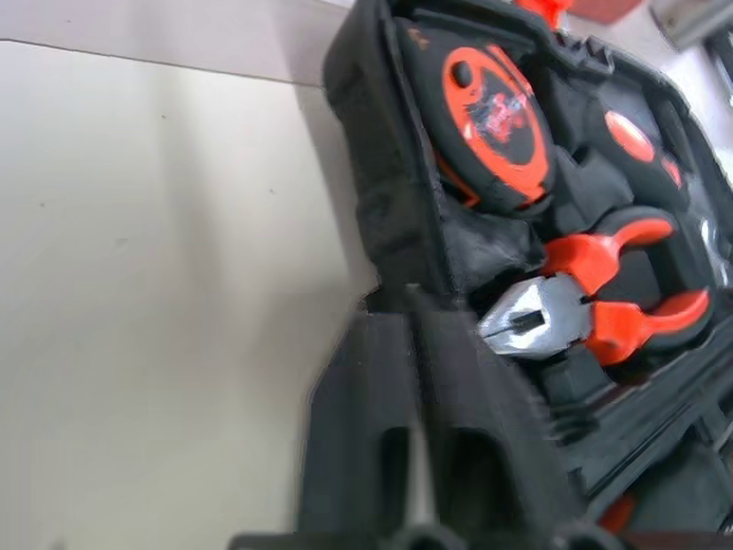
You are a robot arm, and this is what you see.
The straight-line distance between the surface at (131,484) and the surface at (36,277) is 1.8 inches.
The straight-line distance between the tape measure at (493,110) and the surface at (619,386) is 3.6 inches.
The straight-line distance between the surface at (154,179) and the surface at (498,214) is 3.7 inches.
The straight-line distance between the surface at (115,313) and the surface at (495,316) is 3.5 inches.
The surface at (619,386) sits 5.2 inches from the camera.
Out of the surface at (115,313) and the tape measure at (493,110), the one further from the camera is the tape measure at (493,110).
